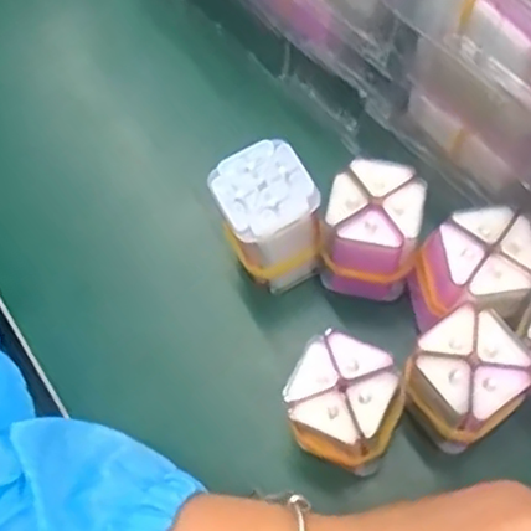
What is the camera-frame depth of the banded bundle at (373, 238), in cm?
31.5
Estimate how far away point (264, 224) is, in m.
0.304
